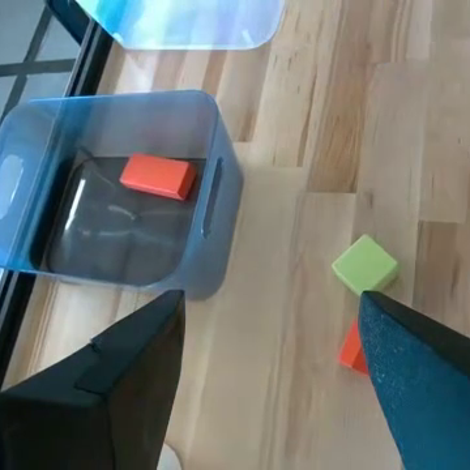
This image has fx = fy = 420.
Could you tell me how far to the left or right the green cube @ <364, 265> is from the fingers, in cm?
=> 6.8 centimetres to the right
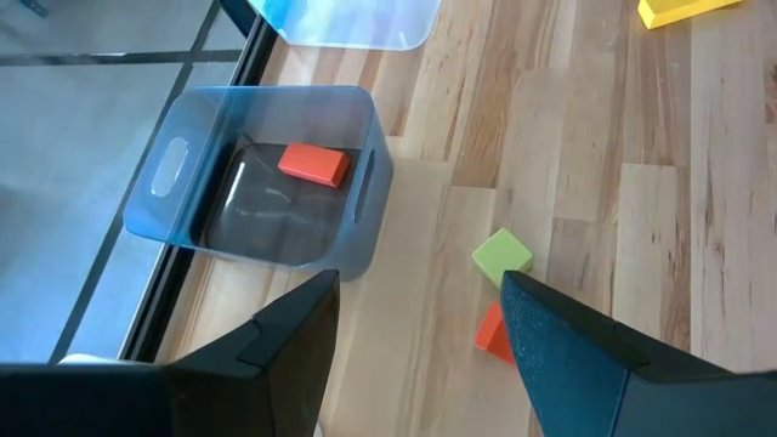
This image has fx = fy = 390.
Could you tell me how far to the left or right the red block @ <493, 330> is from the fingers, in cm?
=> 5.5 centimetres to the right
